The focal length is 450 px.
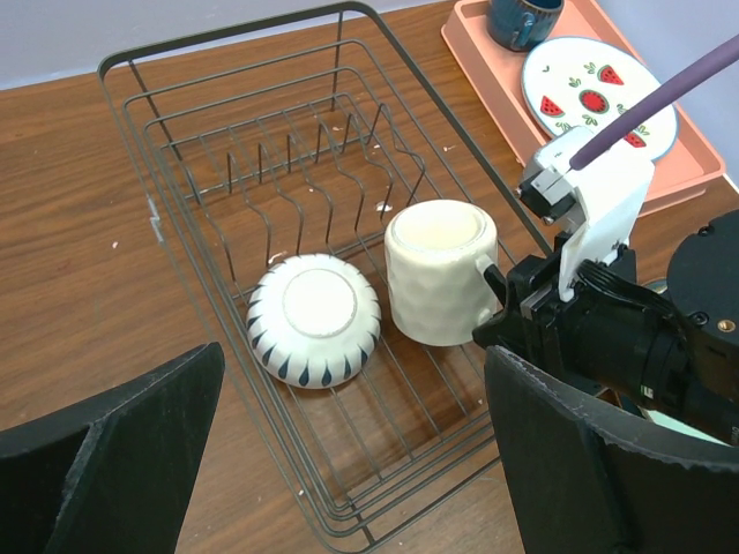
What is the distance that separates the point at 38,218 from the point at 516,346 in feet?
1.392

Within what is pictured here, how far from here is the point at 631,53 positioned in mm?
598

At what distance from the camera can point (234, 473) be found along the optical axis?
13.93 inches

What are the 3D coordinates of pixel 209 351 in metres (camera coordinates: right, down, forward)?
(-0.051, 0.022, 0.137)

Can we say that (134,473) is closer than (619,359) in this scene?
Yes

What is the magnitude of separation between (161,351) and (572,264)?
327mm

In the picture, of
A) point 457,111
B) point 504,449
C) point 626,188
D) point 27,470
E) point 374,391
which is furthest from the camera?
point 457,111

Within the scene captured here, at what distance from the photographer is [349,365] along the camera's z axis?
0.340m

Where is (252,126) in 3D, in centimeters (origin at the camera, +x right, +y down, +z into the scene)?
(-13.4, -16.6, 48.3)

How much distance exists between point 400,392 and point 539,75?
0.431 meters

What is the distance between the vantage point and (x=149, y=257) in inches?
16.02

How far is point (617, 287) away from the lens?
234 mm

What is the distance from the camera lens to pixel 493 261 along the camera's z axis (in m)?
0.329

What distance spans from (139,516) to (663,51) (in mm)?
830

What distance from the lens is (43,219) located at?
403 mm

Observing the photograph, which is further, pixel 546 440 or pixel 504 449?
pixel 504 449

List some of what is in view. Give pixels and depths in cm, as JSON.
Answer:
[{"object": "bowl", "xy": [313, 319], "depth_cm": 33.4}]

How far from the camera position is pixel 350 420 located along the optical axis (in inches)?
15.11
